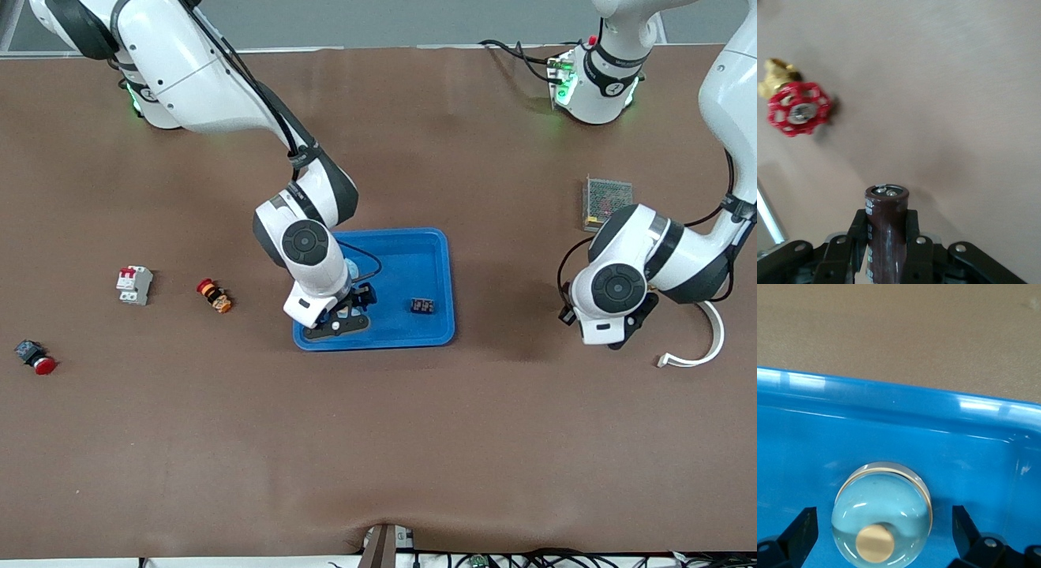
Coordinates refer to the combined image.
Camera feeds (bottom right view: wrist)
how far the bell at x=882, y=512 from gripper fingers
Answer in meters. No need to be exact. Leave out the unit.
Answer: 0.04
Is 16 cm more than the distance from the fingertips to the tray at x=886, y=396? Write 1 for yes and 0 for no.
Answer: 1
